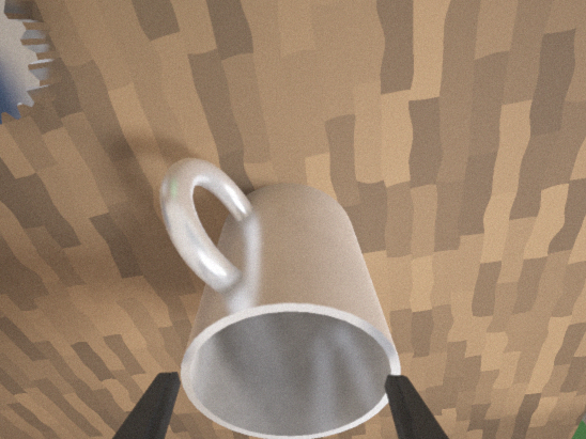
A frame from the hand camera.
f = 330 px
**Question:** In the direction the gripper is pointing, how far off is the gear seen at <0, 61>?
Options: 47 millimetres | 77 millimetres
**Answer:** 77 millimetres

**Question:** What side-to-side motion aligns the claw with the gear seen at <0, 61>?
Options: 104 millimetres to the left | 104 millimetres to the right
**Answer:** 104 millimetres to the left

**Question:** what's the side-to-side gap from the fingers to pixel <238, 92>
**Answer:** 19 millimetres to the left

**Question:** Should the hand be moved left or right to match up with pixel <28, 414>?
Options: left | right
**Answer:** left

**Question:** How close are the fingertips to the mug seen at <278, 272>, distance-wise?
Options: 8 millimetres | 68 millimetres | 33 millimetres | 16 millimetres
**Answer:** 33 millimetres

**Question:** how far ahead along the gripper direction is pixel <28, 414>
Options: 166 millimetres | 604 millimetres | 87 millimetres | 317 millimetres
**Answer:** 87 millimetres

